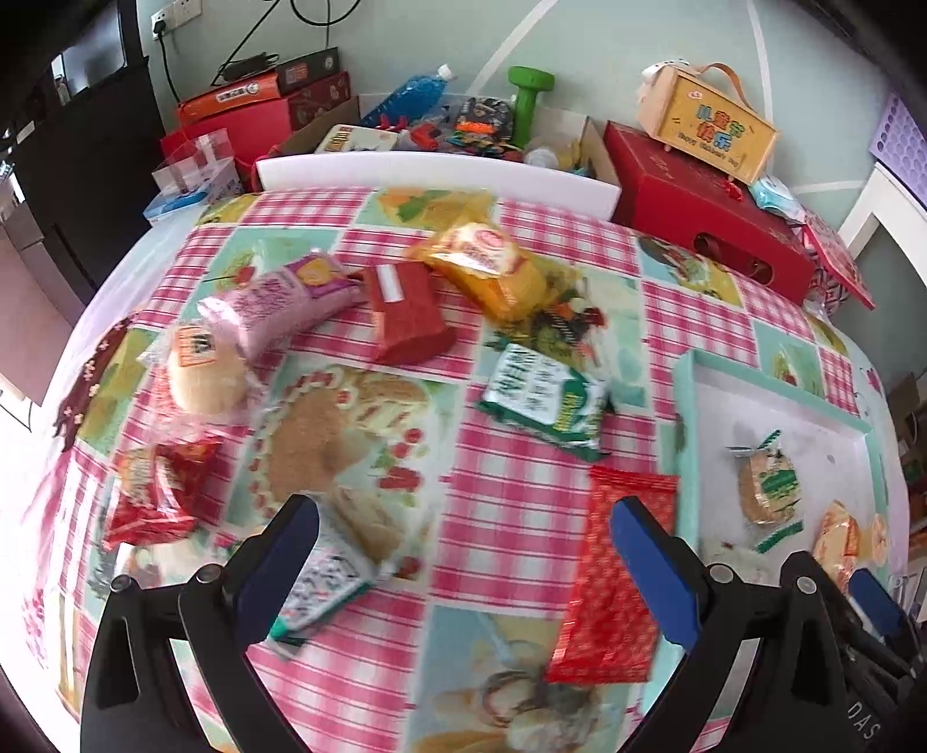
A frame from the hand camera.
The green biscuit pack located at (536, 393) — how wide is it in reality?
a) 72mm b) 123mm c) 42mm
c

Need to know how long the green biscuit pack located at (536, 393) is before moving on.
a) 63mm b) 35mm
a

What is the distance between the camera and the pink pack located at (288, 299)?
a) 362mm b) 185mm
b

